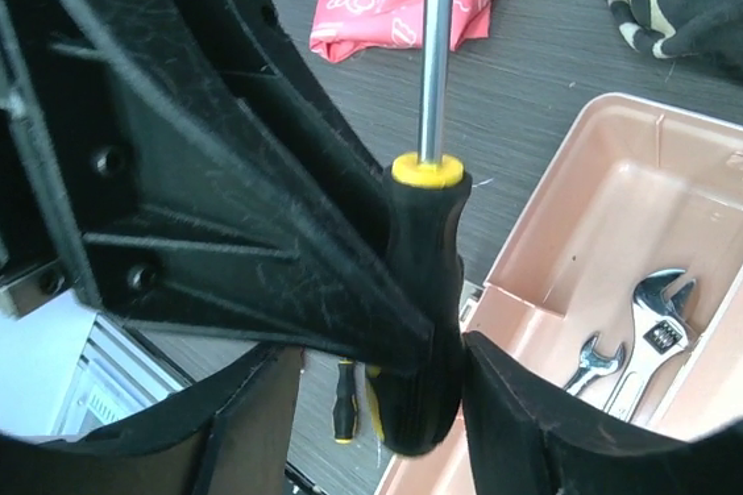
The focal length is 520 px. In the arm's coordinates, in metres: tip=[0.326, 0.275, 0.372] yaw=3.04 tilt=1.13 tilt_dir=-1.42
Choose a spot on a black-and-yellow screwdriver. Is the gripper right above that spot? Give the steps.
Black-and-yellow screwdriver: pixel (414, 407)
Where the gripper would land: (378, 340)
Offset right in the picture: about 0.018 m
Offset up in the picture: about -0.017 m
Picture right, in the arm's axes = (cos(yaw), sin(yaw)) = (cos(3.04), sin(3.04)) = (-0.995, 0.101)
Picture up, in the arm's axes = (-sin(yaw), cos(yaw)) = (-0.101, -0.995)
Move = offset right * picture right + offset up * picture up = 0.018 * (-0.995, 0.101) + (-0.017) * (-0.101, -0.995) = (-0.016, 0.019) m
Goal = tip + move = (0.326, 0.275) + (-0.016, 0.019) = (0.310, 0.294) m
Length of the move = sqrt((-0.016)^2 + 0.019^2) = 0.025 m
Lined up (within 0.02 m)? 0.025 >= 0.02, so no
